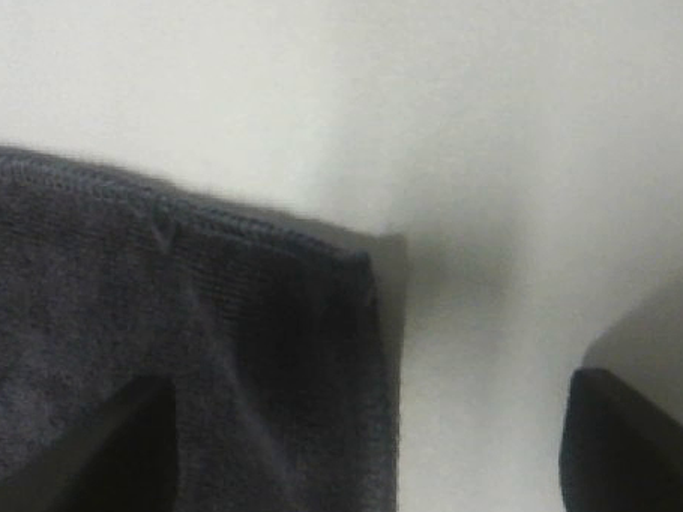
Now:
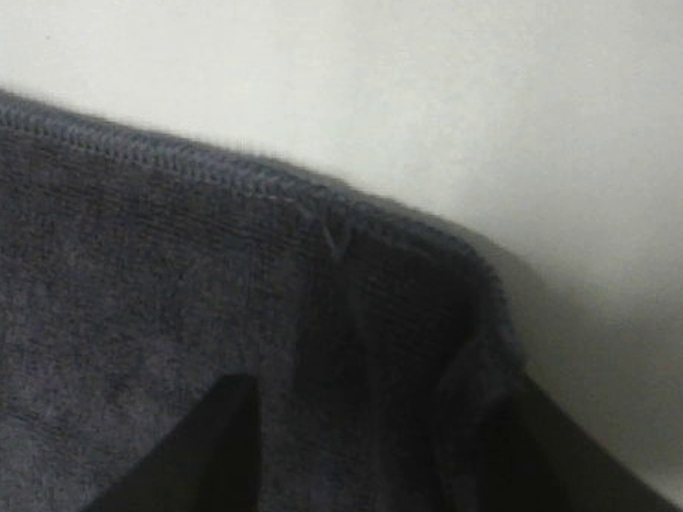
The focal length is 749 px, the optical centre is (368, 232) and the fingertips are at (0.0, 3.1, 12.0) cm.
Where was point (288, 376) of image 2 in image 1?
[140, 358]
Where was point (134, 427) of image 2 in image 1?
[18, 414]
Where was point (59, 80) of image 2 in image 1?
out of view
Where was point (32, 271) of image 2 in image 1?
out of view
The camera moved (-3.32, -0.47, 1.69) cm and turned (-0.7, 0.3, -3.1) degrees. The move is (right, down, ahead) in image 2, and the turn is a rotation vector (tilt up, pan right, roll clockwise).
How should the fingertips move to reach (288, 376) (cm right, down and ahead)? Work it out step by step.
Same point in image 1: (140, 358)
Lens distortion: small
Corrected for the turn = (140, 358) rotated by (0.7, -0.3, 3.1) degrees = (130, 336)
Disparity in x = 130 − 288 = -158 px
Pixels from centre = 130 − 368 = -238 px
Depth = (focal length × move right − pixels from centre × move ahead) / disparity = (749 × (-3.32) − (-238) × 1.69) / (-158) = (-2486.68 − (-402.22)) / (-158) = -2084.46 / (-158) = 13.2 cm
Right of the camera = (x − centre x) × depth / focal length = (288 − 368) × 13.2 / 749 = -1.4 cm
Down from the camera = (y − centre y) × depth / focal length = (376 − 232) × 13.2 / 749 = 2.5 cm
Offset = (right, down, depth) − fingertips = (-1.4, 2.5, 13.2) − (0.0, 3.1, 12.0) = (-1.4, -0.6, 1.2) cm
Would the fingertips close on that exact spot? maybe
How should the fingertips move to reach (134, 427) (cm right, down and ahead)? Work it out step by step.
Same point in image 1: (18, 414)
Lens distortion: small
Corrected for the turn = (18, 414) rotated by (0.7, -0.3, 3.1) degrees = (5, 386)
Disparity in x = 5 − 134 = -129 px
Pixels from centre = 5 − 368 = -363 px
Depth = (focal length × move right − pixels from centre × move ahead) / disparity = (749 × (-3.32) − (-363) × 1.69) / (-129) = (-2486.68 − (-613.47)) / (-129) = -1873.21 / (-129) = 14.5 cm
Right of the camera = (x − centre x) × depth / focal length = (134 − 368) × 14.5 / 749 = -4.5 cm
Down from the camera = (y − centre y) × depth / focal length = (427 − 232) × 14.5 / 749 = 3.8 cm
Offset = (right, down, depth) − fingertips = (-4.5, 3.8, 14.5) − (0.0, 3.1, 12.0) = (-4.5, 0.7, 2.5) cm
Would the fingertips close on that exact spot? no
